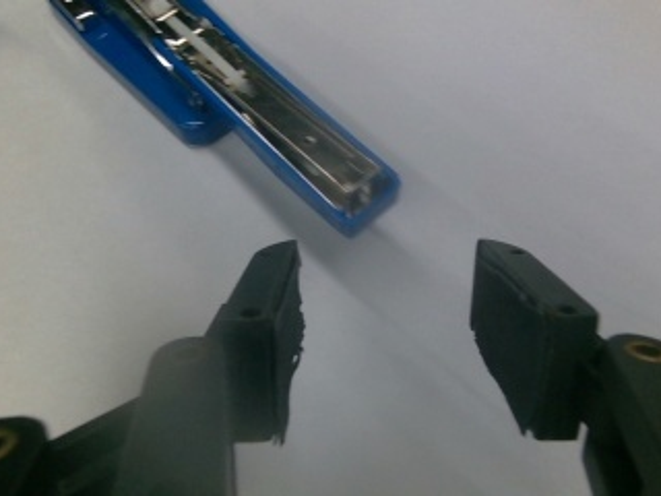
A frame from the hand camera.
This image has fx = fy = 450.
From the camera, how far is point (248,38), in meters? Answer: 0.22
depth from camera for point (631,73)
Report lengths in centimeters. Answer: 20
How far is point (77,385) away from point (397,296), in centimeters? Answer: 11
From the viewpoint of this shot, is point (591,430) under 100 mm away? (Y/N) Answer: Y.
